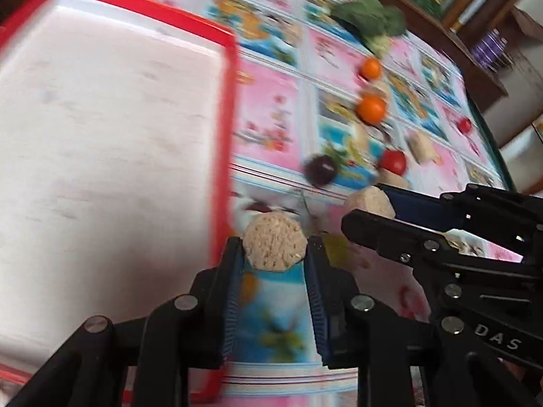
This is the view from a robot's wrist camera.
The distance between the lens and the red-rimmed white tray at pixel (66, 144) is 16 centimetres.
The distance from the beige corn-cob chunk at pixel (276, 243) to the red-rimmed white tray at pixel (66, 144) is 15 centimetres.
